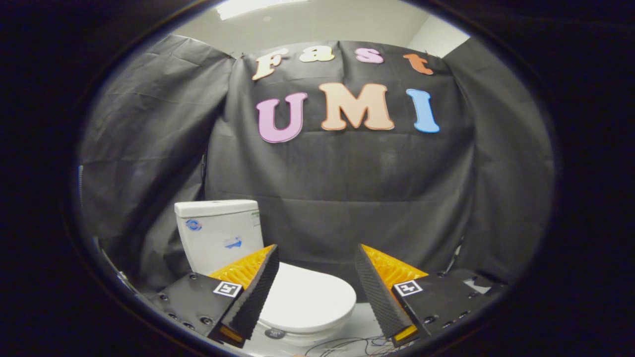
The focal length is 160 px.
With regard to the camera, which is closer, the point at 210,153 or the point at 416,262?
the point at 416,262

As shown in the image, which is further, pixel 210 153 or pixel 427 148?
pixel 210 153

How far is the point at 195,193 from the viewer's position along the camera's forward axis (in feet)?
2.329

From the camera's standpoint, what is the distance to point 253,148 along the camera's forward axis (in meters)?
0.804

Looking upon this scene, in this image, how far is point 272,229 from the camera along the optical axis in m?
0.805

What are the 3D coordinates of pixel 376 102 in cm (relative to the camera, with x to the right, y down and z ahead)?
(27.1, -45.8, 66.0)

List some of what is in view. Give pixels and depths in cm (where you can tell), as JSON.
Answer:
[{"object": "toilet lid", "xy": [307, 297]}, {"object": "tank", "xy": [218, 233], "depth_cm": 46.9}]

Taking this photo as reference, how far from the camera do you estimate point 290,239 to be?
0.793 meters

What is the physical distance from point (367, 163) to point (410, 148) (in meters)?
0.234

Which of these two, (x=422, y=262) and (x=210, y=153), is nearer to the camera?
(x=422, y=262)

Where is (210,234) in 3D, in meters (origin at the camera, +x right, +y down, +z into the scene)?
(-0.376, 0.191, 0.435)

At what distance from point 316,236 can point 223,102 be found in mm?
1119

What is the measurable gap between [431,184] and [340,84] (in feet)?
2.437

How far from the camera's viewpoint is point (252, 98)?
795 mm

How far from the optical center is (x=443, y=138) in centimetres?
63.7

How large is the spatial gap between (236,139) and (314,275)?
0.880m

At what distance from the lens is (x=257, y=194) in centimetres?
81.2

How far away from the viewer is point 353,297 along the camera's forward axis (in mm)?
322
